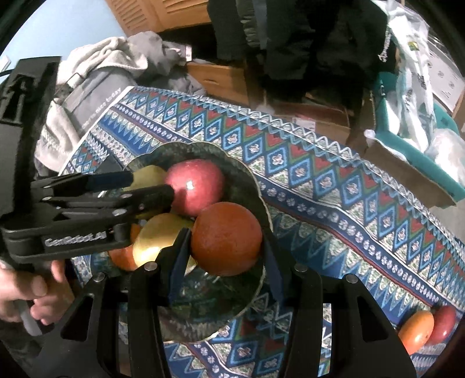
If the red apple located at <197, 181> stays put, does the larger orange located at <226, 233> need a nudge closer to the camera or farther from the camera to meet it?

farther

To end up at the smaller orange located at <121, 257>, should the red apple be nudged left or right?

left

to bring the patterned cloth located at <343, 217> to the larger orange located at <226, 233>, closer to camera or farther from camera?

closer

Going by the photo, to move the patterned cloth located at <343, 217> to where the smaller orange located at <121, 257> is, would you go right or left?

left

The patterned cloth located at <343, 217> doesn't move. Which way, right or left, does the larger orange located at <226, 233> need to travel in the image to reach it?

right

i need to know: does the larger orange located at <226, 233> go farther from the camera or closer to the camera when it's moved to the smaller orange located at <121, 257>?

farther

